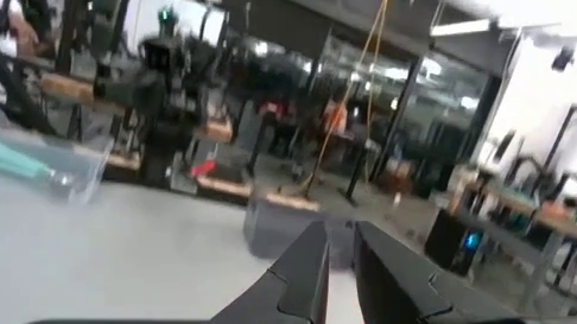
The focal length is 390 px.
Q: Camera distance of point [385, 12]?
A: Approximately 4.6 meters.
Q: Tell me the distance from the viewpoint to point [448, 40].
A: 4.8 meters or so.
Q: Which lies at a shorter distance from the camera: point [397, 307] or point [433, 88]?
A: Going with point [397, 307].
Q: Which lies at the greater depth: point [500, 183] or point [482, 62]?
A: I'd go with point [482, 62].
Q: Taking depth into account, what's the distance between point [482, 62] and point [448, 40]?
A: Roughly 0.6 meters.
Q: Is point [322, 17] less than 10 meters away from where the picture was taken?
A: Yep
